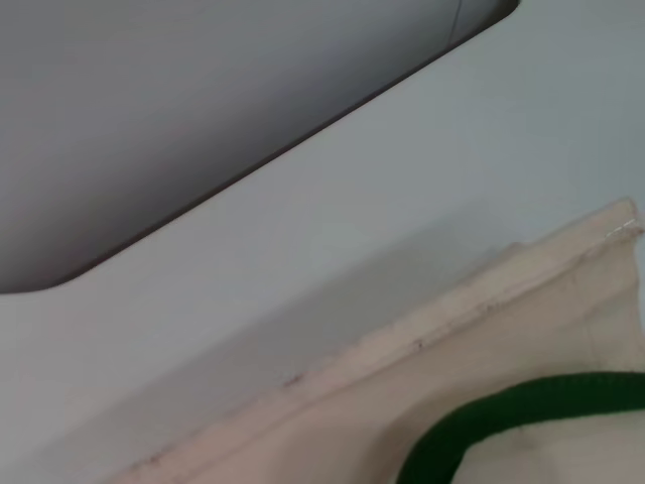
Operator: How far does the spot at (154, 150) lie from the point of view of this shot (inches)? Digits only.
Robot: 11.4
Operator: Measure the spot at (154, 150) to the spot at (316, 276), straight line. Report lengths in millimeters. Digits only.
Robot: 97
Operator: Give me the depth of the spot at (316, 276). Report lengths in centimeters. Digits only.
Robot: 29.5
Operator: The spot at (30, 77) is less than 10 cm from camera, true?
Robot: no
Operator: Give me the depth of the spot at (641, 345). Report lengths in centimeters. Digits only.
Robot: 24.3
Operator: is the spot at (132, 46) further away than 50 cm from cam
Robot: no
